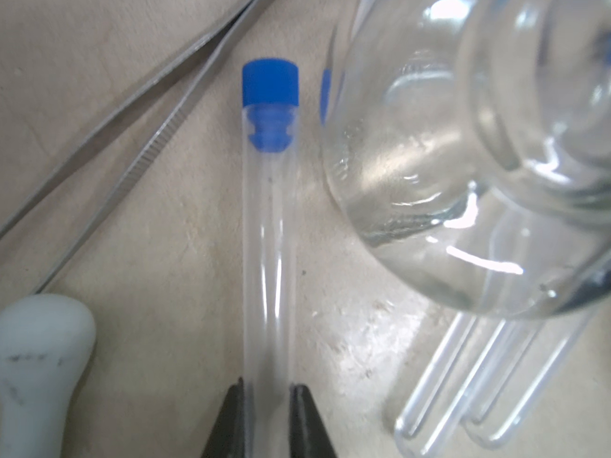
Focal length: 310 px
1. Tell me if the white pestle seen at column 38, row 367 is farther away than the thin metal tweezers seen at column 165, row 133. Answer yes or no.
No.
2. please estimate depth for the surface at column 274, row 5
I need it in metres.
It's roughly 0.101 metres from the lens.
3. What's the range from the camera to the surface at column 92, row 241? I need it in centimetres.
Close to 9.3 centimetres.
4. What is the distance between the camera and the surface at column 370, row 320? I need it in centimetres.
11.0 centimetres, roughly.
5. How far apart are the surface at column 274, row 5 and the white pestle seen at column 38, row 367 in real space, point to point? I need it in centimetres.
About 11.9 centimetres apart.
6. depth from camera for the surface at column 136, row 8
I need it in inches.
Roughly 3.7 inches from the viewpoint.
